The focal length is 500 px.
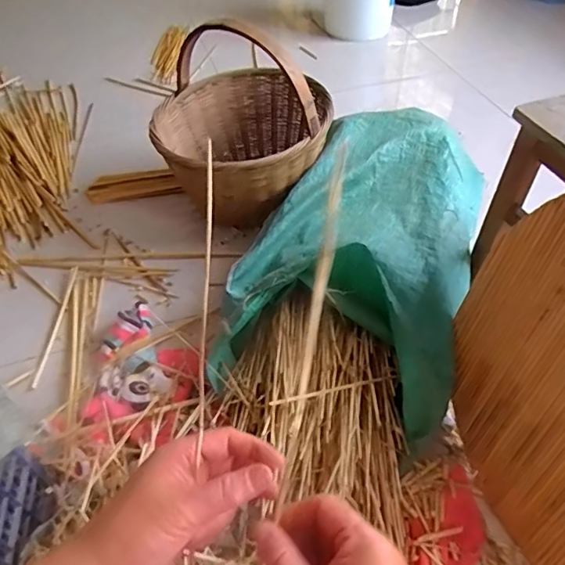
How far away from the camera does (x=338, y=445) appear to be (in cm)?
76.0

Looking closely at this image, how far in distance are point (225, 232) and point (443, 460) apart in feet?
2.33

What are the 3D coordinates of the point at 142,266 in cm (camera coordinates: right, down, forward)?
(-33.2, -3.8, 118.4)

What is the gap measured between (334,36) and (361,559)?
2.12 m

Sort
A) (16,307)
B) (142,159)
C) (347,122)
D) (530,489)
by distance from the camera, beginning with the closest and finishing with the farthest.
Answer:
(530,489)
(16,307)
(347,122)
(142,159)

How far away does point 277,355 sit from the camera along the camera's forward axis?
2.791 feet

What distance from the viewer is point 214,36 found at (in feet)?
6.01

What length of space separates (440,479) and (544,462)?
16.3 centimetres

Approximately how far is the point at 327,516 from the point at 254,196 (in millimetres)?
874

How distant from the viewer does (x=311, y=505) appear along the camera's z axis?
0.32 m

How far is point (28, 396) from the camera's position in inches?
37.94

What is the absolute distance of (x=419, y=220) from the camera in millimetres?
1003

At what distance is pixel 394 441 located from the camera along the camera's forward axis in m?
0.76

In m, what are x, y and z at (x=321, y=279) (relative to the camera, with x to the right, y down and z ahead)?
(0.025, -0.002, 0.323)

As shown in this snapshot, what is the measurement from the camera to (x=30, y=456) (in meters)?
0.79

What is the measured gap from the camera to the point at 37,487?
0.80 m

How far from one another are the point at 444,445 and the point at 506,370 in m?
0.17

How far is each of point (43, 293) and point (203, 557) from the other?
0.74 metres

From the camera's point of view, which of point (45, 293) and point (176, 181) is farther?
point (176, 181)

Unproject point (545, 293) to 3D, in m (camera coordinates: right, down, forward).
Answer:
(0.367, 0.016, 0.698)

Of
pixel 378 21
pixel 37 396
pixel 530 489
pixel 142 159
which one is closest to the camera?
pixel 530 489

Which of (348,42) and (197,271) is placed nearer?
(197,271)

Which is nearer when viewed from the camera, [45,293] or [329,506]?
[329,506]
